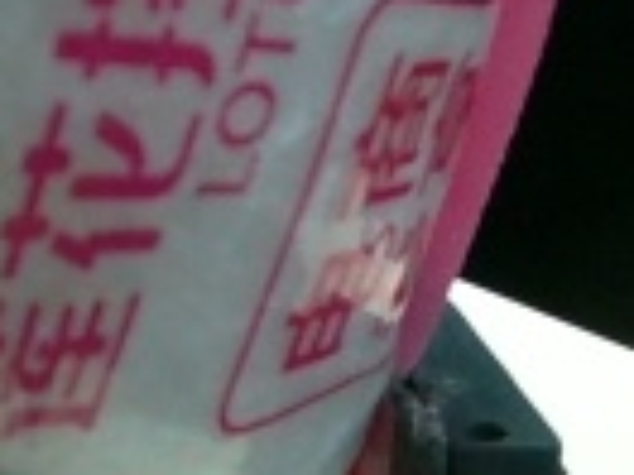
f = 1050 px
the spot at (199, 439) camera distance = 0.07 m
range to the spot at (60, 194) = 0.05 m
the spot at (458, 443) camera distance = 0.07 m
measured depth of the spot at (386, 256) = 0.07 m
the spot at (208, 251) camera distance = 0.06 m
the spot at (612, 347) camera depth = 0.32 m
